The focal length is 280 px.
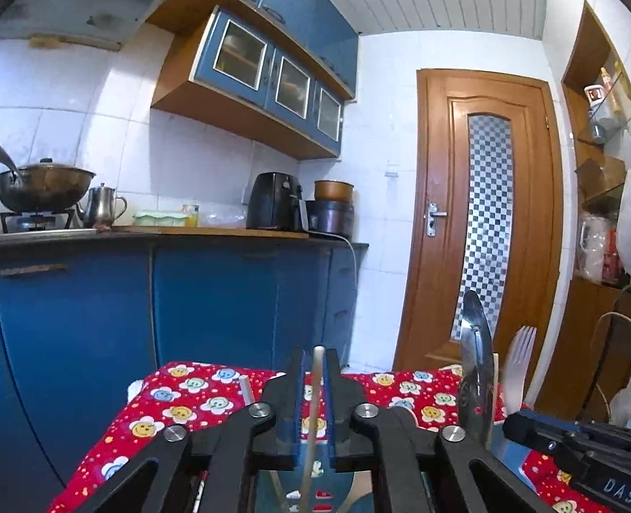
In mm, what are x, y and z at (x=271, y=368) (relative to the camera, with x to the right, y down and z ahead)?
(-167, 420, 975)

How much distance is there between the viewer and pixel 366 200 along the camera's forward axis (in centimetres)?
160.6

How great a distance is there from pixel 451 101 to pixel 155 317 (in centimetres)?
174.5

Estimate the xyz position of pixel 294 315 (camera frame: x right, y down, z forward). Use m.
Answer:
(-0.082, 0.234, 1.079)

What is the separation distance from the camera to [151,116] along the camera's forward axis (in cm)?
90.1

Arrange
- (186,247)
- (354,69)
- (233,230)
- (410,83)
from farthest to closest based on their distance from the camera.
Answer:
1. (354,69)
2. (410,83)
3. (233,230)
4. (186,247)

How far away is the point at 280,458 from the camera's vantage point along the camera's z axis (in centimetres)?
6.0

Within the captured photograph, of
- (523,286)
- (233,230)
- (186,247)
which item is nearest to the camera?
(186,247)

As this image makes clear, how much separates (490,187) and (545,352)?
939 mm

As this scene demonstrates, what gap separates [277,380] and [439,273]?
57.33 inches

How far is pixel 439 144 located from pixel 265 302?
1.249 meters

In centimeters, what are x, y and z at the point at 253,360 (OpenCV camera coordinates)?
(-21.4, 35.1, 87.9)

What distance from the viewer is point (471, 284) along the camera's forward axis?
130.2cm

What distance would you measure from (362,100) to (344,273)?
3.735ft

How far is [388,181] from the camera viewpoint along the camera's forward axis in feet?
5.029

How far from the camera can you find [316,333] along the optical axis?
124.8cm

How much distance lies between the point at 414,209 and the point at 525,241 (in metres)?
0.649

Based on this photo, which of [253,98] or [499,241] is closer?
[253,98]

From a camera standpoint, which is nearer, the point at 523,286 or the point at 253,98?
the point at 253,98

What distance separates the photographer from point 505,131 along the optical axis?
1163mm

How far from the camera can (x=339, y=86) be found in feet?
4.736

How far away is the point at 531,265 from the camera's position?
1125mm
